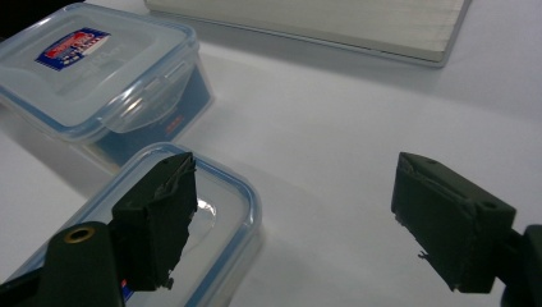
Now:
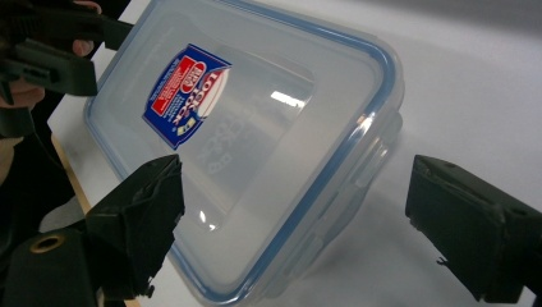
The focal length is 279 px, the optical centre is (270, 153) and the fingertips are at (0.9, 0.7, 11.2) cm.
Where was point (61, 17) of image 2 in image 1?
out of view
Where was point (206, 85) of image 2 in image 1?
[91, 42]
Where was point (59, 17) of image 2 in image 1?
out of view
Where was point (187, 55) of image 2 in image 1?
[81, 31]
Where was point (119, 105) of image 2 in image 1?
[13, 57]
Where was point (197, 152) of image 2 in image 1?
[76, 69]
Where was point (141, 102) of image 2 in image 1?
[35, 54]
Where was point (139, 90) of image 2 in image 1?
[35, 48]
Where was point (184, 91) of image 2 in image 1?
[74, 46]
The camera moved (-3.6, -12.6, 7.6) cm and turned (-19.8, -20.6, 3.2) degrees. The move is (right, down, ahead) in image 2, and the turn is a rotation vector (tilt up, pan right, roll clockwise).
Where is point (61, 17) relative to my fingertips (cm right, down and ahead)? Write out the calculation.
Same point in image 1: out of view, so can't triangulate
Depth ≈ 21.0 cm
Right of the camera ≈ -15.9 cm
Down from the camera ≈ -10.3 cm
From the fingertips = (right, down, depth) − fingertips = (-15.9, -10.3, 21.0) − (0.9, 0.7, 11.2) = (-16.8, -11.0, 9.8) cm
Between the fingers? no
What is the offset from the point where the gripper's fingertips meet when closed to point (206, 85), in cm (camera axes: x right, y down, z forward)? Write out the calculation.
Same point in image 1: (91, 42)
Lens distortion: small
Without the rotation = (91, 42) rotated by (19.8, 20.6, -3.2) degrees = (181, -52)
Shift in y = -52 − 85 = -137 px
Pixels from centre = -52 − 153 = -205 px
Depth = (focal length × move down − pixels from centre × move ahead) ÷ shift = (279 × (-12.6) − (-205) × 7.6) ÷ (-137) = (-3515.4 − (-1558)) ÷ (-137) = -1957.4 ÷ (-137) = 14.3 cm
Right of the camera = (x − centre x) × depth ÷ focal length = (206 − 270) × 14.3 ÷ 279 = -3.3 cm
Down from the camera = (y − centre y) × depth ÷ focal length = (85 − 153) × 14.3 ÷ 279 = -3.5 cm
From the fingertips = (right, down, depth) − fingertips = (-3.3, -3.5, 14.3) − (0.9, 0.7, 11.2) = (-4.2, -4.2, 3.1) cm
Between the fingers? no
